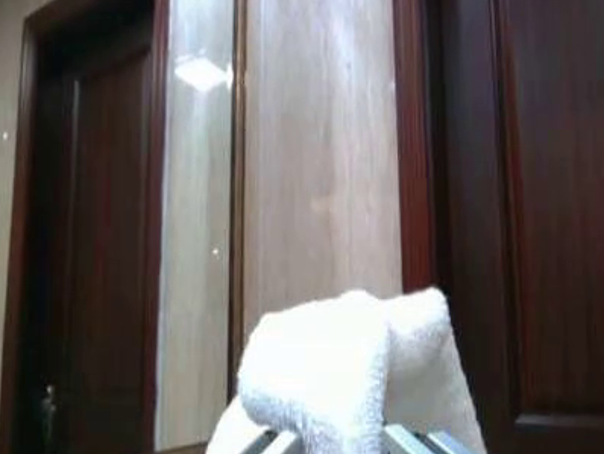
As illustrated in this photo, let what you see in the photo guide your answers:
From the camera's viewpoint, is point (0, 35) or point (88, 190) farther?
point (0, 35)

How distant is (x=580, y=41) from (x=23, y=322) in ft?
5.056

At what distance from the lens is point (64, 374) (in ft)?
4.496

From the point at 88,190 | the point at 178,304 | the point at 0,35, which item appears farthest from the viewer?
the point at 0,35

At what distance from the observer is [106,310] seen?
4.371 ft

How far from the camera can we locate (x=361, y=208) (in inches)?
42.31

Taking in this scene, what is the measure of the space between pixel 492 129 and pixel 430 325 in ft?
3.057

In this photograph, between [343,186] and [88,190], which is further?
[88,190]

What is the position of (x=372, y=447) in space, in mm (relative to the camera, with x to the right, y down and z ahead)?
(24, 54, 160)

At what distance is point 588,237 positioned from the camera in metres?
0.941

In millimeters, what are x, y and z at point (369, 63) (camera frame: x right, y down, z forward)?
(156, -277, 1128)

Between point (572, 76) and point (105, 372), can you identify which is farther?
point (105, 372)

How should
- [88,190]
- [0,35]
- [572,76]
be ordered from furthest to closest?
[0,35], [88,190], [572,76]

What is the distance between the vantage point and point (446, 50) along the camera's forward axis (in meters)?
1.128

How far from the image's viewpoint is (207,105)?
126.7 cm

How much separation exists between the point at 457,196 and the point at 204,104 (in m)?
0.649

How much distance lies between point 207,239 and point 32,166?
719 mm

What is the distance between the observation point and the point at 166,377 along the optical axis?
47.15 inches

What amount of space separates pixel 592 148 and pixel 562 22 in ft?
0.701

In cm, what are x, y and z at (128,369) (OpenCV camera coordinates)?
(-44.0, 27.4, 125.7)

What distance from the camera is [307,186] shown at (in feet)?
3.754

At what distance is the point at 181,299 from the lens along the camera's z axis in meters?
1.216

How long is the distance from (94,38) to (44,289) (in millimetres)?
591
